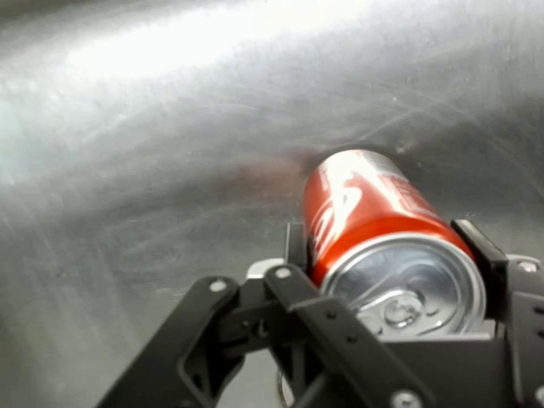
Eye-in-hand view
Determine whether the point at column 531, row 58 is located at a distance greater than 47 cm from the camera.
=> No.
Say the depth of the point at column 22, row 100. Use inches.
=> About 8.4 in.
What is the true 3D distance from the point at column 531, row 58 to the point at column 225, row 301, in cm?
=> About 18.8 cm.
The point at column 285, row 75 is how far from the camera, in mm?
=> About 204 mm.
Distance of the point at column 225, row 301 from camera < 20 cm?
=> Yes.
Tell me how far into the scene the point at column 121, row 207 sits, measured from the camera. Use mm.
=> About 230 mm.
